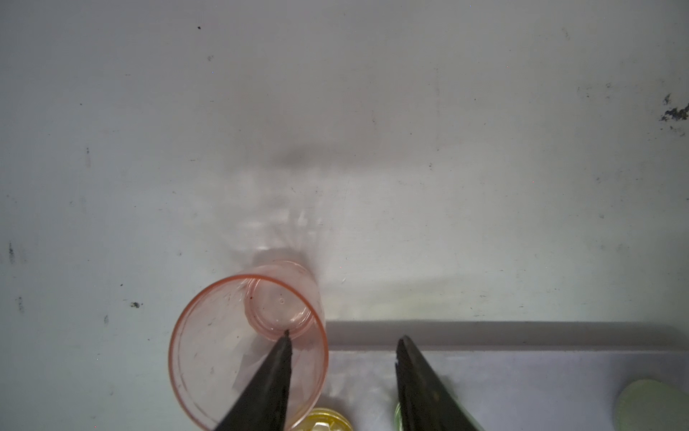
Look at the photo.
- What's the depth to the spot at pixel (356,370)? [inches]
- approximately 7.4in
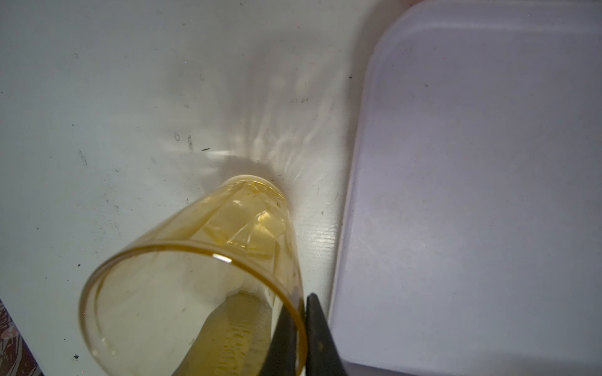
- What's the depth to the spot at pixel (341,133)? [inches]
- approximately 5.3in
